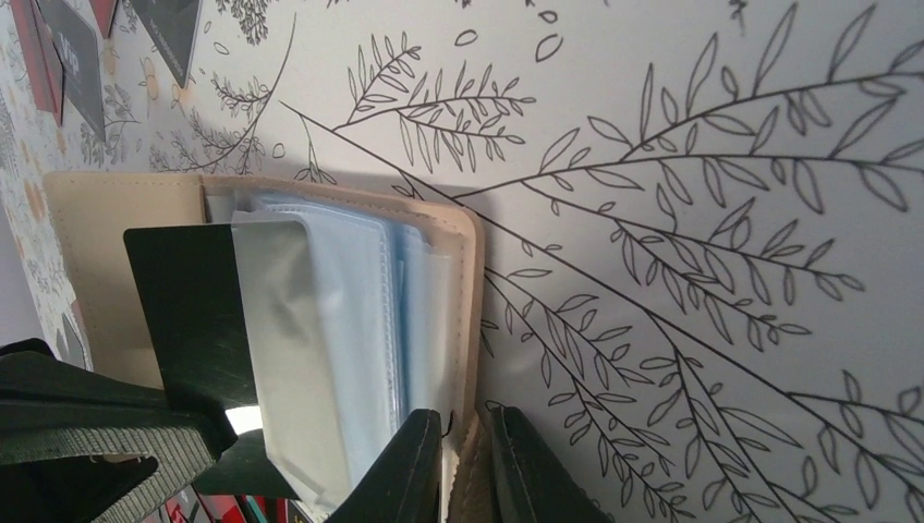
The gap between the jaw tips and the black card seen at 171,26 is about 0.163 meters.
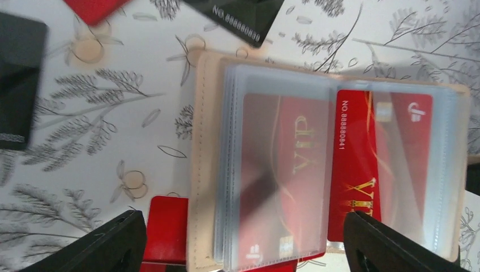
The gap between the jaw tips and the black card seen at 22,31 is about 0.118 meters.
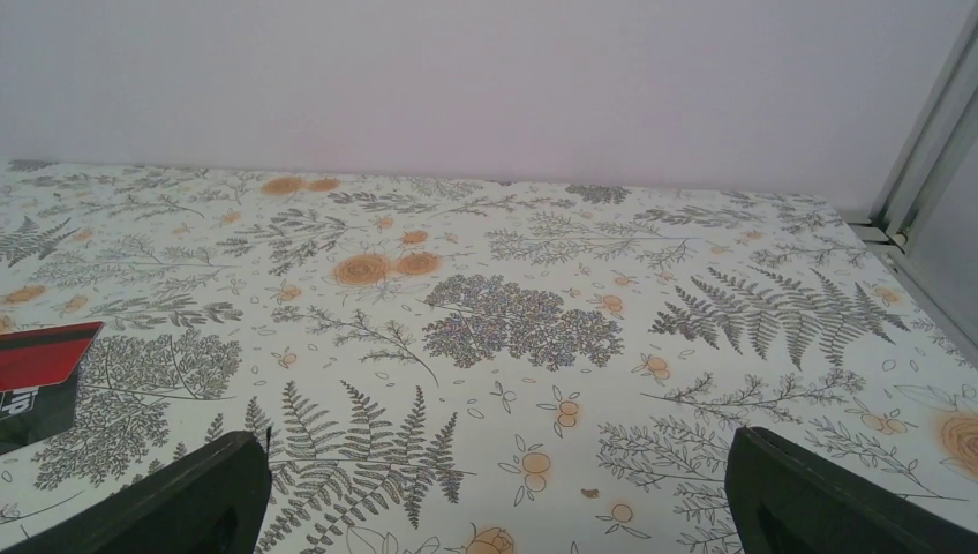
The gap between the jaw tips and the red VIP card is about 0.337 meters.
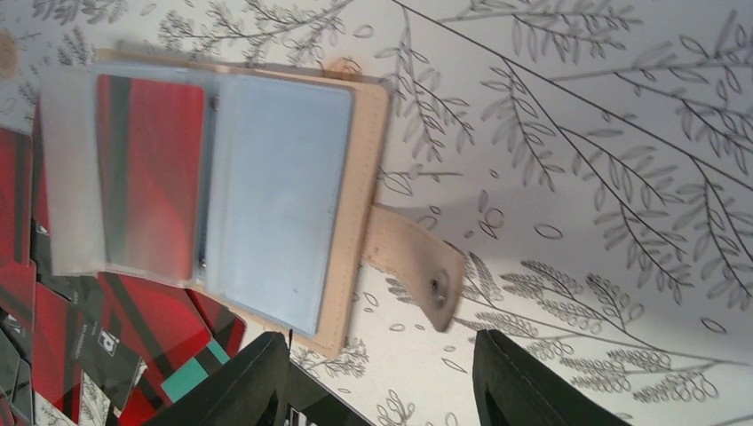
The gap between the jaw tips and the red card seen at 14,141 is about 0.287 meters.
